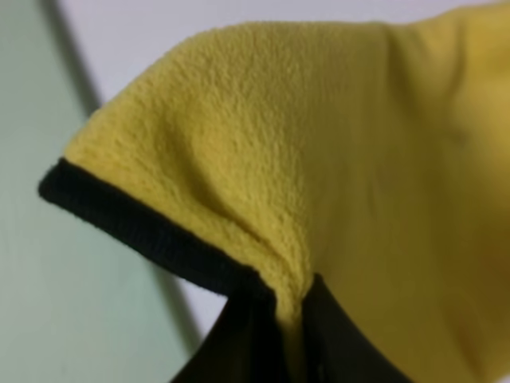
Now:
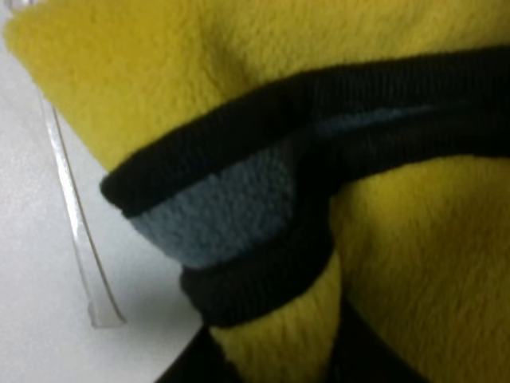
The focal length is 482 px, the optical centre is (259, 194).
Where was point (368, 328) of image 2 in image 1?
on the gripper
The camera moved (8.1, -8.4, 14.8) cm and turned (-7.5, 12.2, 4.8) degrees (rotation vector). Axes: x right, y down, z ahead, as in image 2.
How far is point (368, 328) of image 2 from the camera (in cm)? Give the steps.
In image 1: it moves with the camera, so can't triangulate
Estimated depth ≈ 9.5 cm
